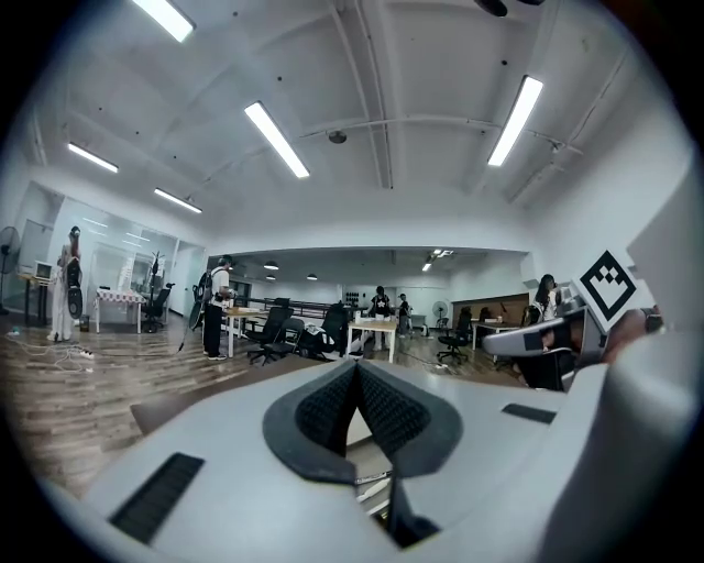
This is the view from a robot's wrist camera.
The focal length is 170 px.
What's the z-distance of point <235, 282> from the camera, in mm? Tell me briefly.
The distance from the camera to point <235, 282> is 4980 mm.
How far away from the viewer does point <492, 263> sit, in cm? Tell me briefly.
Along the camera's viewing axis, point <492, 263> is 335.8 cm out.
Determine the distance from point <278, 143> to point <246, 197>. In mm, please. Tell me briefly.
Point <278, 143> and point <246, 197> are 2572 mm apart.
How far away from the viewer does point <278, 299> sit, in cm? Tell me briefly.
Seen from the camera, point <278, 299> lies at a depth of 293.9 cm.
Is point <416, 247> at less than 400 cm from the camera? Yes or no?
yes
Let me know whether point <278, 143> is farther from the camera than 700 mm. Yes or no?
yes
